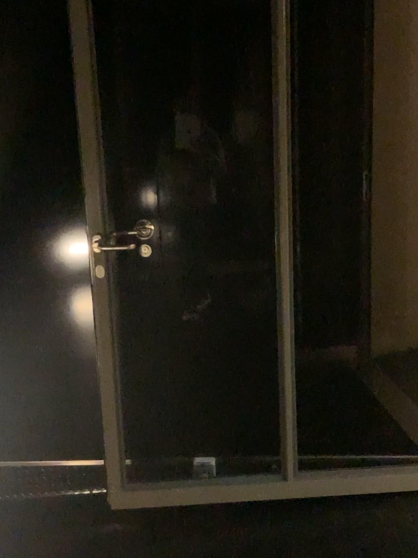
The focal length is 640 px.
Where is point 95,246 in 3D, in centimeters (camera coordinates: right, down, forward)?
(-40, -12, 228)

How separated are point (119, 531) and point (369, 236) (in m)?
1.45

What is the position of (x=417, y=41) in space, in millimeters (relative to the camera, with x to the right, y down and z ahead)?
(740, -842, 2203)

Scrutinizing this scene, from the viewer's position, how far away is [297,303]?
248 cm

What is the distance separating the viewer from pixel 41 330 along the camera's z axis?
2.63m

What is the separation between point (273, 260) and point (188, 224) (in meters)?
0.37

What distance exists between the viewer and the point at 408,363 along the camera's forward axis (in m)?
2.54

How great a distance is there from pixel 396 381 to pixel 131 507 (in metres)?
1.15

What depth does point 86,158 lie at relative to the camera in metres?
2.22

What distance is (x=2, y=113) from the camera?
7.92 ft

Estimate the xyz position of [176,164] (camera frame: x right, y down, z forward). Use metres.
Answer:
(-0.12, -0.43, 2.39)

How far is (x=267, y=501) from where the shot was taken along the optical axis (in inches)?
100.0

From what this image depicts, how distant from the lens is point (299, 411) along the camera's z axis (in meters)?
2.63

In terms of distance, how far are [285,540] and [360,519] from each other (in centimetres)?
29

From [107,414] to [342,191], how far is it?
3.98 feet

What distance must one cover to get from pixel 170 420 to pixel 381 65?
5.34ft

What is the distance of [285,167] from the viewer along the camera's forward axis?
2219 millimetres

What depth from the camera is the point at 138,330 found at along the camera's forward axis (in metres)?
2.59
